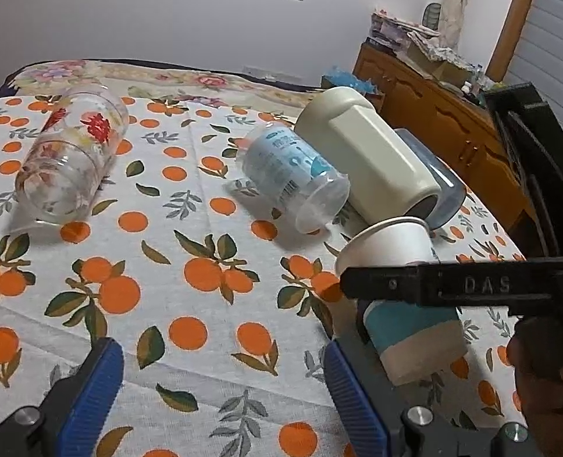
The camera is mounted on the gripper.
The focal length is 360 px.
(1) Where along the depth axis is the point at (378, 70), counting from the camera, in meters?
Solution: Roughly 2.070m.
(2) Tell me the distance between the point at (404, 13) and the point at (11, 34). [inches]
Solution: I get 100.1in.
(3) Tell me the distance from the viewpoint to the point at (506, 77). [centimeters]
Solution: It's 169.0cm away.
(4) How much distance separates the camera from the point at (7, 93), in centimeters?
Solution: 79.6cm or so.
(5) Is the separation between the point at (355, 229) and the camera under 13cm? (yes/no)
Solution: no
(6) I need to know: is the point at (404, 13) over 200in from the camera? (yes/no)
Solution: no
